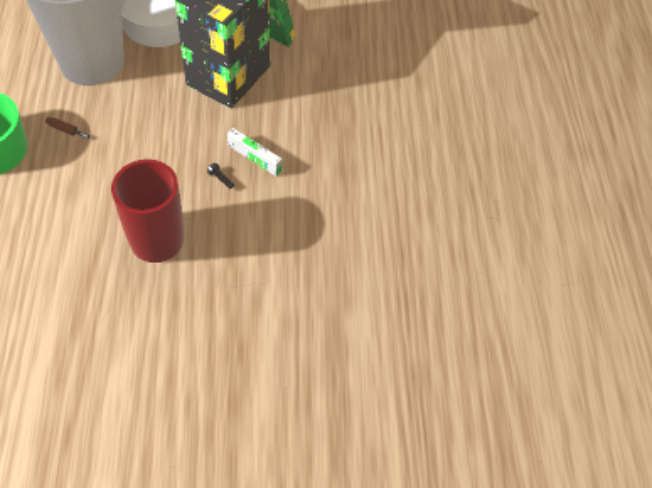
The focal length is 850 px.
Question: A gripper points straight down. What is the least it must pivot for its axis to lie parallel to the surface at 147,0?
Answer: 90 deg

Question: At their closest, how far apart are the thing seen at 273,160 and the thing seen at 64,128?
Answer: 11.9 cm

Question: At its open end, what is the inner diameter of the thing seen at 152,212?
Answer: 4.2 cm

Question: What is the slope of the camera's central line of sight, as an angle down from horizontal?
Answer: 59 deg

